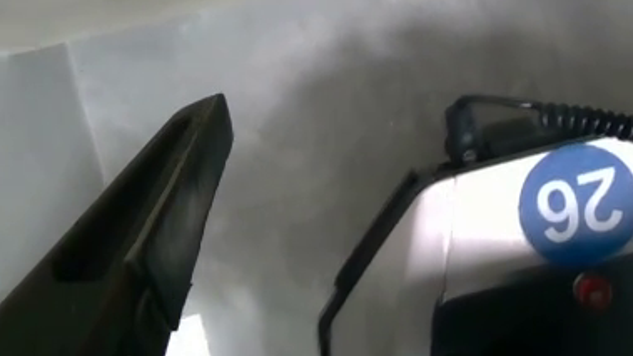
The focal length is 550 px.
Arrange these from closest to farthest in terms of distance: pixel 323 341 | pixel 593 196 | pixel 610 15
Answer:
pixel 593 196
pixel 323 341
pixel 610 15

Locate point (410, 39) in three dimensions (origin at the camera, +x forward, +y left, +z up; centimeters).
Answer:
(60.7, -10.7, 15.9)

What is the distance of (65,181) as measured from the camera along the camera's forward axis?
0.628m

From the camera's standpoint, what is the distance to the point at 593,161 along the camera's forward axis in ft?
1.277

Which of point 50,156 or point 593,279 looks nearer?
point 593,279

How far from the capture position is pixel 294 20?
61.5 centimetres

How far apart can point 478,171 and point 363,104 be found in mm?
252

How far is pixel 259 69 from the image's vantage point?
63.2 cm

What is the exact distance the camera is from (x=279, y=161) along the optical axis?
653mm

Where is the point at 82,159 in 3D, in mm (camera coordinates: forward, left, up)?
(662, 261, 23)

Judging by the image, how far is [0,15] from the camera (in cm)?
40.2

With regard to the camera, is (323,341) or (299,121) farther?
(299,121)

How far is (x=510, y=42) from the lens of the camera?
59.6 centimetres

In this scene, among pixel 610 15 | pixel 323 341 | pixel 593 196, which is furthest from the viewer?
pixel 610 15

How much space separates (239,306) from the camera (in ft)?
2.271

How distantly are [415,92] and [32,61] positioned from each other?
40.8 cm

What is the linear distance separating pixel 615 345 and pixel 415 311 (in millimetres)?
172

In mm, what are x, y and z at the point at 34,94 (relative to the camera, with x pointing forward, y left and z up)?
(601, 287, 88)

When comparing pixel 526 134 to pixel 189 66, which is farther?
pixel 189 66

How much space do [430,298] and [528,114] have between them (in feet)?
0.543

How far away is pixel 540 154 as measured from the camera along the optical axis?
39.3 cm

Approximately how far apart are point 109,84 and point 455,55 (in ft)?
1.302

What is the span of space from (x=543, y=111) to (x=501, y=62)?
21.8cm
